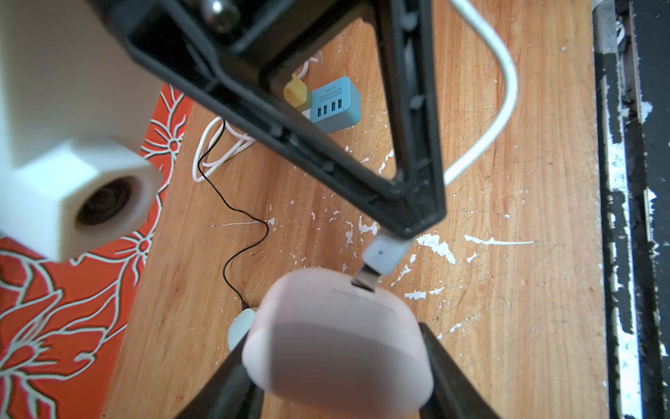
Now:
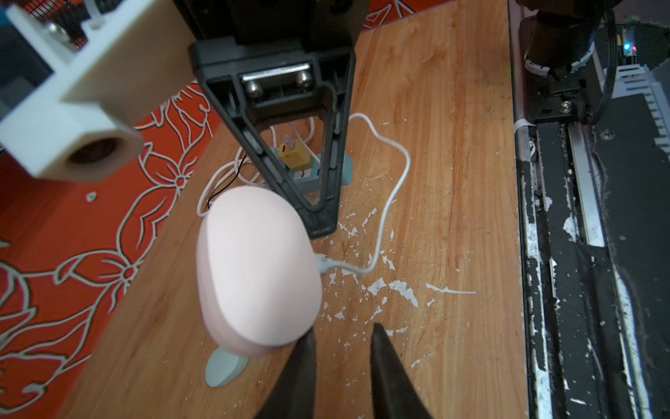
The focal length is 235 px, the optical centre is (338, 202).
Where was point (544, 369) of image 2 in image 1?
[631, 331]
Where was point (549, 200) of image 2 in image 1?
[646, 106]
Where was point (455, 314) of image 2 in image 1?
[505, 270]
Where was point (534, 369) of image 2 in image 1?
[615, 332]
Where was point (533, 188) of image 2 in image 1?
[620, 93]
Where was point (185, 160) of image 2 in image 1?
[173, 121]
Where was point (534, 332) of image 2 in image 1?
[617, 287]
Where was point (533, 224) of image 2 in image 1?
[619, 144]
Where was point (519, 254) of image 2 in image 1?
[598, 187]
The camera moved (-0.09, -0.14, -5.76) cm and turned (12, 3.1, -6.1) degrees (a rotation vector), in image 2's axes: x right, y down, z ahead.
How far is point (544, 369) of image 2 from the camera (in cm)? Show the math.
In image 1: (631, 331)
Lens distortion: small, but non-square pixels can throw off triangulation
Estimated depth ≈ 20.1 cm
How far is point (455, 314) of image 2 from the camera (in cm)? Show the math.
In image 1: (505, 270)
Lens distortion: small, but non-square pixels can throw off triangulation
Estimated depth ≈ 24.4 cm
